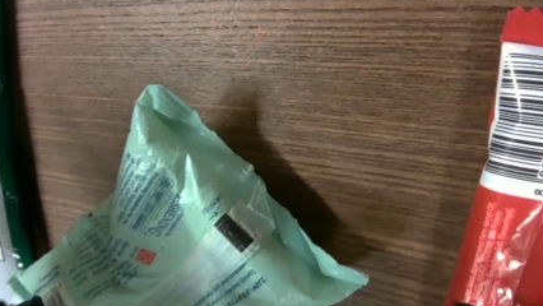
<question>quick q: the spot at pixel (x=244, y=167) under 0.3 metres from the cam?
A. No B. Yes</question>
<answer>B</answer>
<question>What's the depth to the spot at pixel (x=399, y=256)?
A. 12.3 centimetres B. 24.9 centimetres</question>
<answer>A</answer>
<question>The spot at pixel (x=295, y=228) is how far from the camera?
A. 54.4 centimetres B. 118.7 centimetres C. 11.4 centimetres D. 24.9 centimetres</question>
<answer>C</answer>
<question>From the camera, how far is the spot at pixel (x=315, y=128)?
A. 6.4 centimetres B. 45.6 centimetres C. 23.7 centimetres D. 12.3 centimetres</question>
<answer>D</answer>
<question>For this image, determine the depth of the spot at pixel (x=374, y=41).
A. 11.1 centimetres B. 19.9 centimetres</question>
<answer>A</answer>
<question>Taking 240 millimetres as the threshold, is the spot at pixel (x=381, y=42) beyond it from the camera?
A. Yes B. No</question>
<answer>B</answer>
